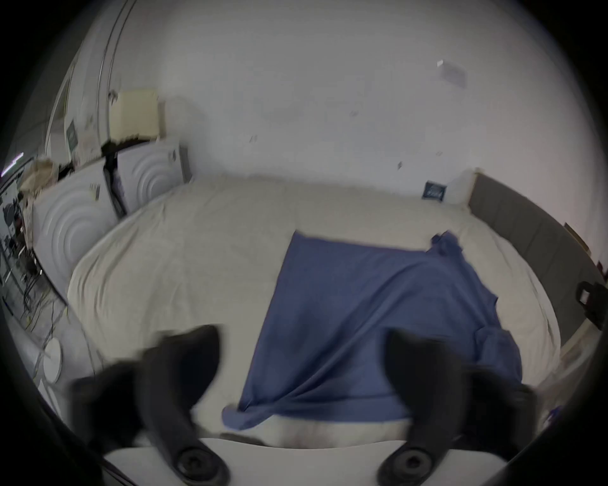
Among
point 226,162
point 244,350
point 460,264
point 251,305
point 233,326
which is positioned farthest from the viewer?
point 226,162

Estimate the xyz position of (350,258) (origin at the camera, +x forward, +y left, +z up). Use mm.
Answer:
(445, -115, -38)

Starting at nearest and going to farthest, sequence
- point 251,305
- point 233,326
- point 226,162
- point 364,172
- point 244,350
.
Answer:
point 244,350
point 233,326
point 251,305
point 364,172
point 226,162

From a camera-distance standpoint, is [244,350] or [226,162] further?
[226,162]

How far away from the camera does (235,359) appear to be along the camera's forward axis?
23.4 cm

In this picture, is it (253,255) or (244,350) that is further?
(253,255)

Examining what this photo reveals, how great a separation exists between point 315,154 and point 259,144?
0.389 meters

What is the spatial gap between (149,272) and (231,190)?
1.974ft

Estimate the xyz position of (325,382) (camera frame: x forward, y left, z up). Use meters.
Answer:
(0.214, -0.031, -0.205)

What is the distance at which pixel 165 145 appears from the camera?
877 mm

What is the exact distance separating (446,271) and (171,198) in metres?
1.190

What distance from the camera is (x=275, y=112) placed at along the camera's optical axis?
0.936 metres

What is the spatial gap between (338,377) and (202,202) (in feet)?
2.640

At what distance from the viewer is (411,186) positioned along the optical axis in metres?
1.040

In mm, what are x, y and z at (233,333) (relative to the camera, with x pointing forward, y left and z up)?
(269, 121, -154)

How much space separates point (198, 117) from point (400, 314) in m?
1.625

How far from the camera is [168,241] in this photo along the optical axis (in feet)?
1.509

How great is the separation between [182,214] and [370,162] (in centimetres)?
106.7

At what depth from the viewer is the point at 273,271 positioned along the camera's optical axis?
39.9 centimetres

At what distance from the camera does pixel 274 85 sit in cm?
83.3

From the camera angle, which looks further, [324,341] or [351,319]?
[351,319]

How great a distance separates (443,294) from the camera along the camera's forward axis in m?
0.352

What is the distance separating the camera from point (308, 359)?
0.801 ft
